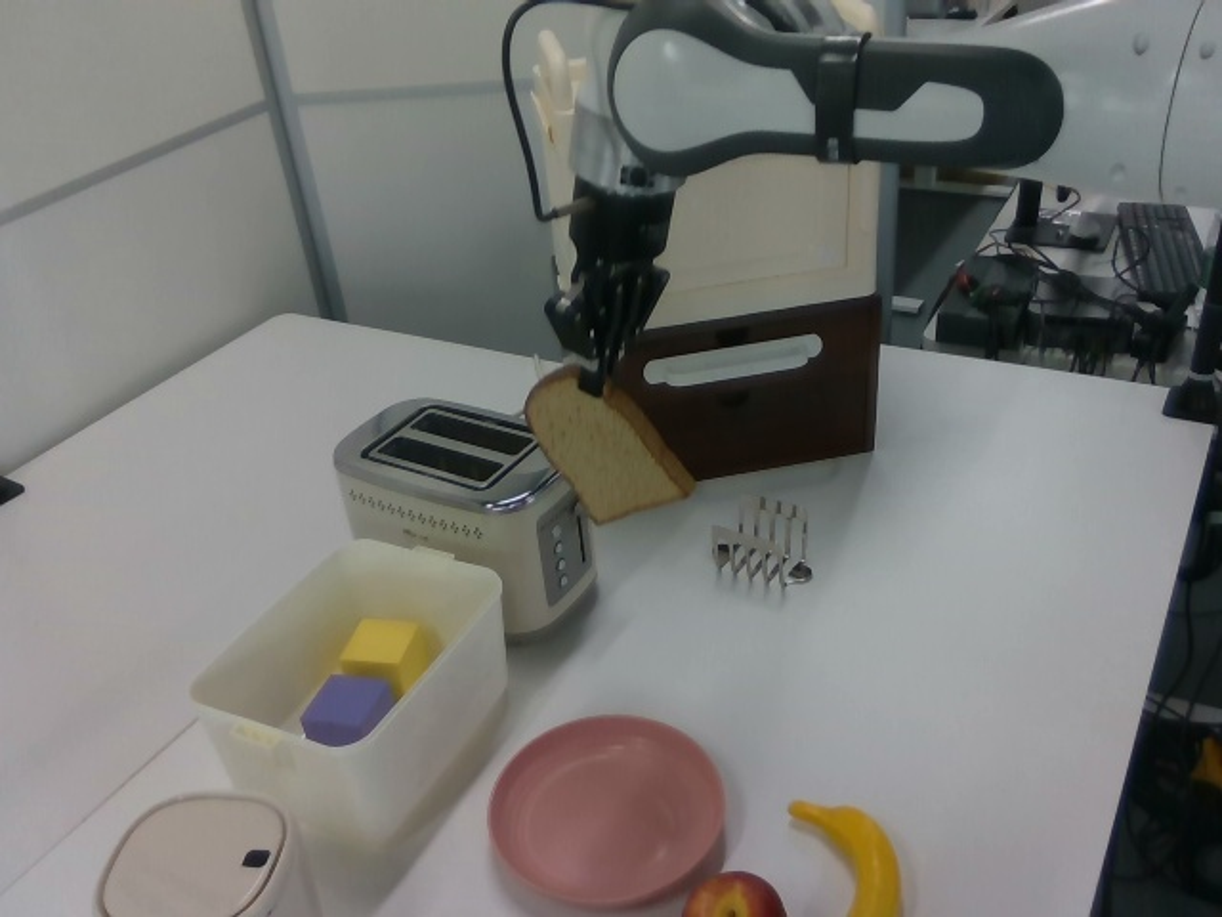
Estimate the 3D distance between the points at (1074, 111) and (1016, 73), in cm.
3.7
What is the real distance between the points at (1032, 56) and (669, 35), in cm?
19.4
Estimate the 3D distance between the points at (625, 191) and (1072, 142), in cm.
32.0
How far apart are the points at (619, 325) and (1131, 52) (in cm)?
43.0
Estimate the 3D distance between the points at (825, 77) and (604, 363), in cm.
34.5
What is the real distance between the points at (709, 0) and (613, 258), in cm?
21.6
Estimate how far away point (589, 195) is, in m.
0.834
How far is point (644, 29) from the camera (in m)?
0.662
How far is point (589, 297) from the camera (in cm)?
86.6
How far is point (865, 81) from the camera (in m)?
0.615
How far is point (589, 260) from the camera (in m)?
0.853
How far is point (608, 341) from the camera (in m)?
0.907
